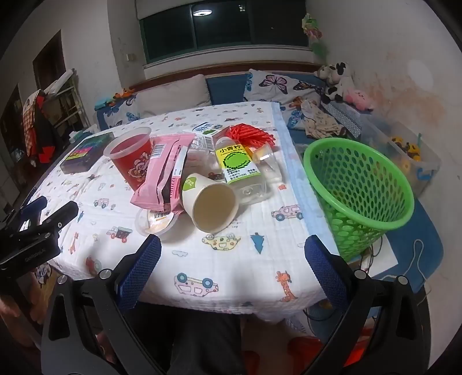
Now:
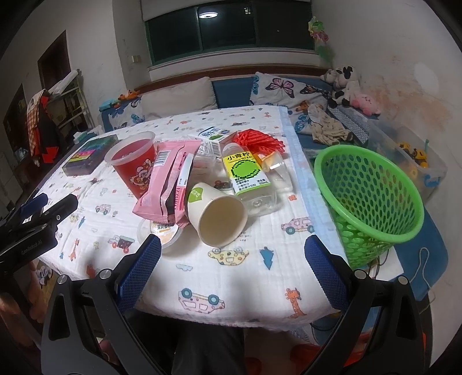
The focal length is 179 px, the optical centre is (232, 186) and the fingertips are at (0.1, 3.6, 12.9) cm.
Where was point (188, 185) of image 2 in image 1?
[183, 175]
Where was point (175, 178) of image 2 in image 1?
[171, 169]
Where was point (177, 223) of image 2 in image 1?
[172, 211]
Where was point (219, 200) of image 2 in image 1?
[210, 187]
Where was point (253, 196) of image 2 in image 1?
[244, 185]
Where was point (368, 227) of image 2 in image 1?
[358, 215]
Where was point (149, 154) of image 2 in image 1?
[146, 148]
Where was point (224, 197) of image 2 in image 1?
[216, 184]
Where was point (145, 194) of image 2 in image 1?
[142, 185]
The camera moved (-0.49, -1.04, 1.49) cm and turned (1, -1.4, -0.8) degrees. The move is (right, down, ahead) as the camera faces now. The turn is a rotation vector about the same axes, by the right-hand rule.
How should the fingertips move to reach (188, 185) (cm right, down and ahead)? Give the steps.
Match in image 1: (183, 175)
Lens distortion: small
With the camera's turn undone = (183, 175) rotated by (-1, 1.4, 0.8) degrees = (188, 178)
Shift in y = 178 − 185 = -7 px, too small to triangulate
Depth ≈ 24.2 cm
Right of the camera = (x − centre x) × depth ÷ focal length = (188 − 232) × 24.2 ÷ 179 = -5.9 cm
Down from the camera = (y − centre y) × depth ÷ focal length = (185 − 186) × 24.2 ÷ 179 = -0.1 cm
From the fingertips = (right, down, depth) − fingertips = (-5.9, -0.1, 24.2) − (0.1, 3.6, 12.9) = (-6.0, -3.7, 11.3) cm
Would closing now pinch that exact spot? no
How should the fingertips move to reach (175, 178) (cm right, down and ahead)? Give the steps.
Match in image 1: (171, 169)
Lens distortion: small
With the camera's turn undone = (171, 169) rotated by (-1, 1.4, 0.8) degrees = (176, 171)
Shift in y = 171 − 178 = -7 px, too small to triangulate
Depth ≈ 22.6 cm
Right of the camera ≈ -7.4 cm
Down from the camera ≈ -1.1 cm
From the fingertips = (right, down, depth) − fingertips = (-7.4, -1.1, 22.6) − (0.1, 3.6, 12.9) = (-7.5, -4.7, 9.7) cm
Would closing now pinch that exact spot? no
